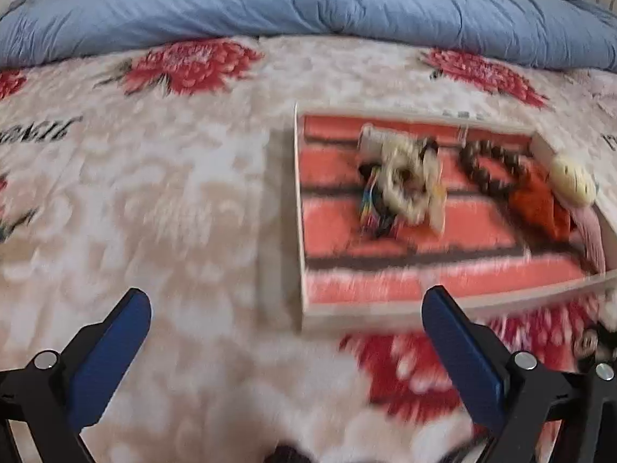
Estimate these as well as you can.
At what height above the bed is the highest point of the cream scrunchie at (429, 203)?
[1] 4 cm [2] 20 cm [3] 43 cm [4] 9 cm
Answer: 1
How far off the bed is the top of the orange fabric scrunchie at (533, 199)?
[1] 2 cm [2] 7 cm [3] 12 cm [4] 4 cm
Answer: 4
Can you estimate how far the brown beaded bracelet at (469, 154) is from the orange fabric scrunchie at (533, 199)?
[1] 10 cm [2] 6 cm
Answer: 1
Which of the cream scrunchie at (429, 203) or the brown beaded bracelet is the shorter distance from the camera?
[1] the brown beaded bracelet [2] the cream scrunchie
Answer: 2
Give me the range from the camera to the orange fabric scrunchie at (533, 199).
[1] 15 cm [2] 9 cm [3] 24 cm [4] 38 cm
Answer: 3
